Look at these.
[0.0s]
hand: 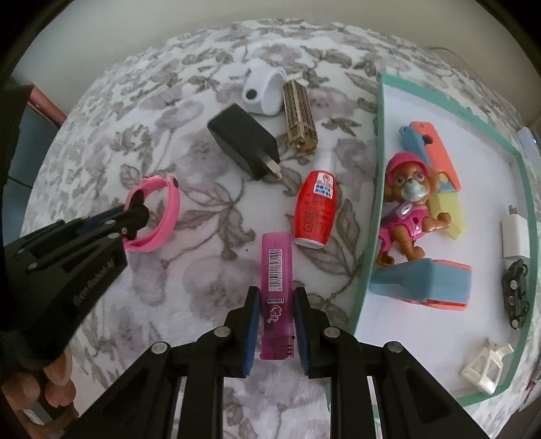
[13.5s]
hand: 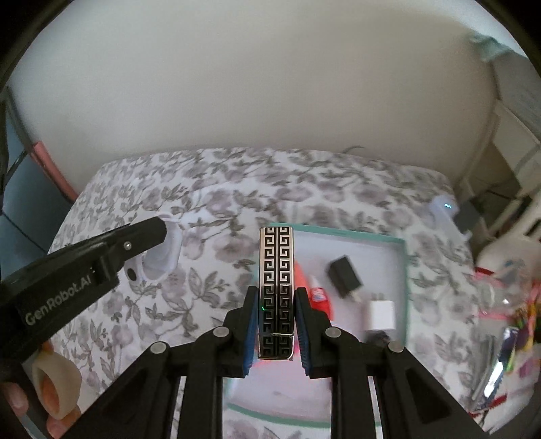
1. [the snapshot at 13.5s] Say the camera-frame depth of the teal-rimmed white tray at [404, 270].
Approximately 281 mm.
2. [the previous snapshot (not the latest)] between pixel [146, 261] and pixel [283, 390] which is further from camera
The farther one is pixel [146, 261].
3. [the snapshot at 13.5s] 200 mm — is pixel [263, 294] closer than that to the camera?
Yep.
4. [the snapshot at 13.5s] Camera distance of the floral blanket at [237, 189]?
Close to 435 mm.
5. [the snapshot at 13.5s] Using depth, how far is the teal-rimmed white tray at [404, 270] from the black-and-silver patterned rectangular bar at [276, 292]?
That's roughly 266 mm.
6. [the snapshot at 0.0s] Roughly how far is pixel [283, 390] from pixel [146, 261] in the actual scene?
It's about 160 mm.
